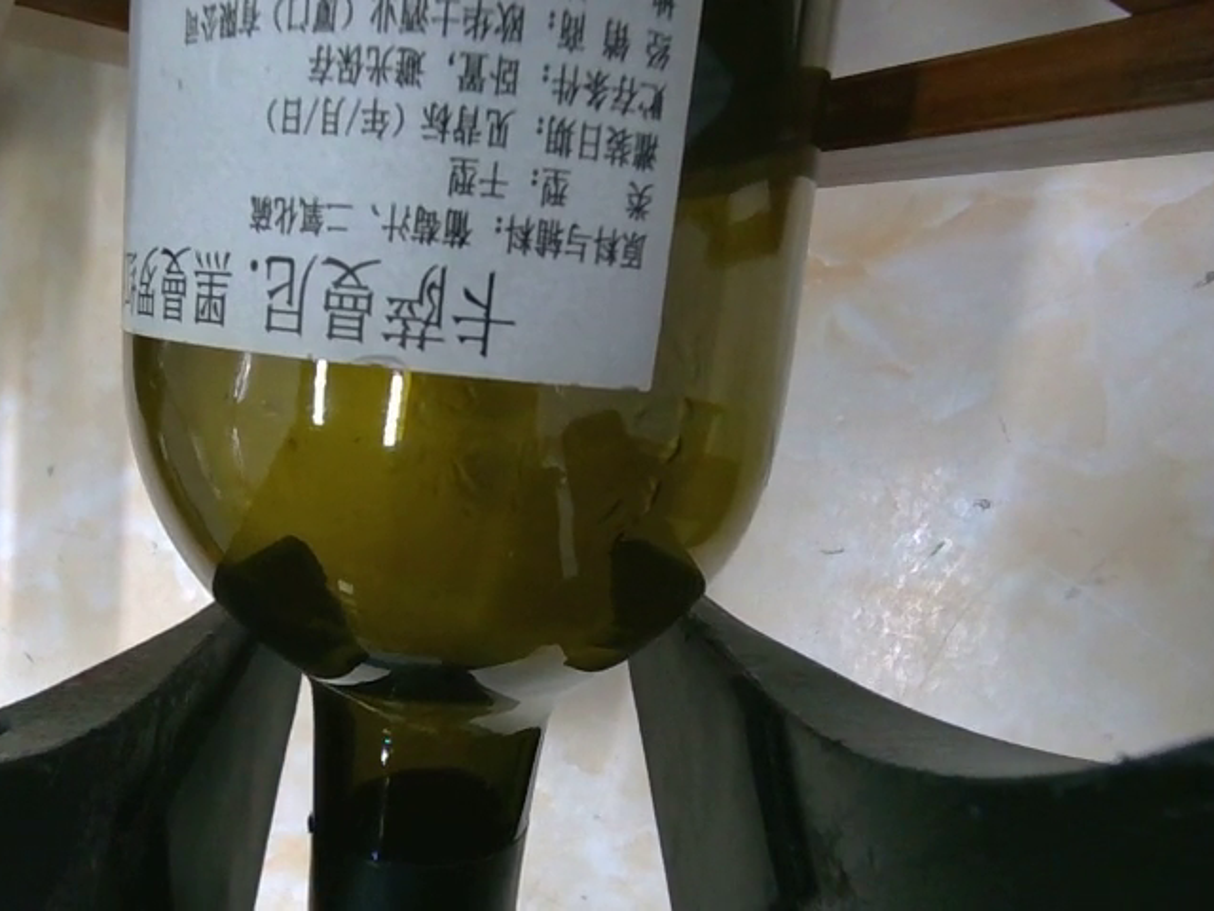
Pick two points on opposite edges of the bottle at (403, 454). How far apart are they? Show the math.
Physical size ≈ 6.9 cm
Opposite edges: (137, 454), (771, 454)
Size in the image = 771 − 137 = 634 px
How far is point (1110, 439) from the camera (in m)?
0.155
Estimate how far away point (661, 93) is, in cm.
6.7
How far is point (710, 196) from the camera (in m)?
0.073
